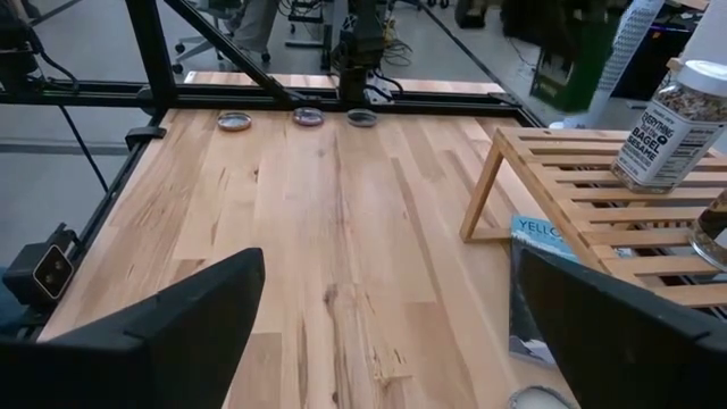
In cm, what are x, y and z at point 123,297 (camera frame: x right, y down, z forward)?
(-25.5, 10.2, 39.4)

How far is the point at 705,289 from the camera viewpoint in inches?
9.94

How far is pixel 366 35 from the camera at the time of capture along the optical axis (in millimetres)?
673

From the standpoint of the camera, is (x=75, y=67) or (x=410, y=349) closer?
(x=410, y=349)

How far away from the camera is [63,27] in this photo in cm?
291.8

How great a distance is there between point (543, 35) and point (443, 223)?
10.68 inches

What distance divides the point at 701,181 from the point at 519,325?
227mm

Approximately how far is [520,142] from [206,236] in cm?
38.9

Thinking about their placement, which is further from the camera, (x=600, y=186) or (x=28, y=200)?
(x=28, y=200)

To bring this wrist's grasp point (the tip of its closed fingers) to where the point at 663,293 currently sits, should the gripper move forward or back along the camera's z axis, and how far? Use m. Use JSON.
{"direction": "forward", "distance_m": 0.138}

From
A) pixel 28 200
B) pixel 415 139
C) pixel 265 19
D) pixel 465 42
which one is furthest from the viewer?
pixel 465 42

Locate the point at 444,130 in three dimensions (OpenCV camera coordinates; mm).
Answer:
(169, -146, 746)

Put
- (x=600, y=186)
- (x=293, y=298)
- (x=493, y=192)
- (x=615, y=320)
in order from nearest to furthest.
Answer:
(x=615, y=320), (x=600, y=186), (x=293, y=298), (x=493, y=192)

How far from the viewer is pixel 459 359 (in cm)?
37.7

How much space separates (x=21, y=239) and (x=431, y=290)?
1.643 m

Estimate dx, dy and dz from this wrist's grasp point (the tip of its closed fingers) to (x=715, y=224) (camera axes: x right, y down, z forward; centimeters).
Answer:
(24.8, -0.3, 15.8)

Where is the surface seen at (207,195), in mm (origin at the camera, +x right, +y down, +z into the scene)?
(-221, -9, 530)

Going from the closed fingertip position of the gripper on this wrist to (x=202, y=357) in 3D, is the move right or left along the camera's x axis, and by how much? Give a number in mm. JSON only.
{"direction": "left", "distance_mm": 43}

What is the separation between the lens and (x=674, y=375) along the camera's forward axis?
0.061 metres

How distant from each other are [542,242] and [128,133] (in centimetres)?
66.4

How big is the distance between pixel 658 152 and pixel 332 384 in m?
0.351

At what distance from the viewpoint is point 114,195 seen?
0.510 m

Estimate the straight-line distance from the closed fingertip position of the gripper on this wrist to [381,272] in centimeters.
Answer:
35.2

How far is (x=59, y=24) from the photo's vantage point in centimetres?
297.4

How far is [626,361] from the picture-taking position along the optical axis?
0.071 m

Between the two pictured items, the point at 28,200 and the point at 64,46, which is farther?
the point at 64,46

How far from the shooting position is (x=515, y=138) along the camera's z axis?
39.4 centimetres
